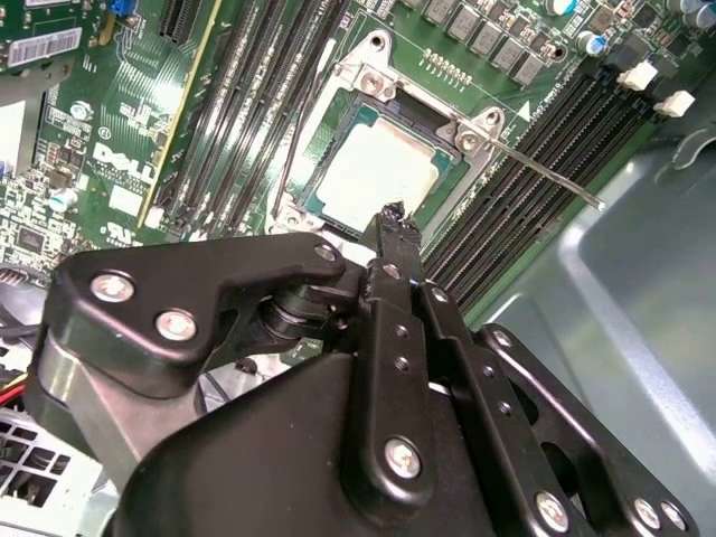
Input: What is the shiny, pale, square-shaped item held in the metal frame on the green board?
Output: It is a computer processor sitting in its socket.
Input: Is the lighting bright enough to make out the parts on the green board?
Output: Yes, the scene is brightly lit and the parts on the board are easy to make out.
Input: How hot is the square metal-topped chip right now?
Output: Can't tell from the photo.
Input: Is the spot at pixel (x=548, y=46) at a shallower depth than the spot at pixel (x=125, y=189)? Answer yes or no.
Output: yes
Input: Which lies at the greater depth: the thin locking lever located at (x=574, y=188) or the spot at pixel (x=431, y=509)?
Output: the thin locking lever located at (x=574, y=188)
